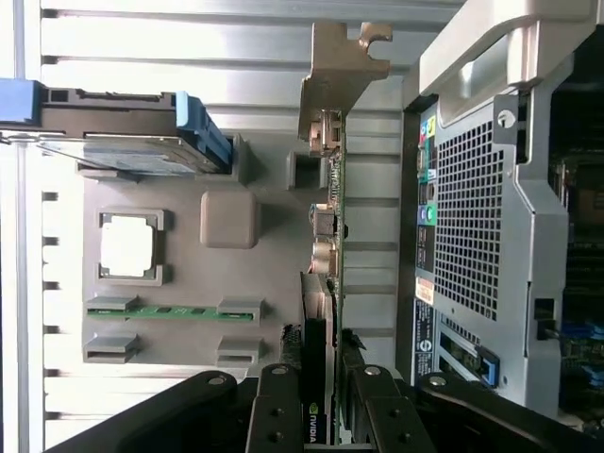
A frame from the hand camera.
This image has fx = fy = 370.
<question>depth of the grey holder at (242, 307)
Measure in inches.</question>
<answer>12.2</answer>
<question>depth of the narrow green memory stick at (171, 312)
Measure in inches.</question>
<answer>12.2</answer>
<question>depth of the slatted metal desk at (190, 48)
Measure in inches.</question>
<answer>12.9</answer>
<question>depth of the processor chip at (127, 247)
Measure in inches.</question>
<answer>12.2</answer>
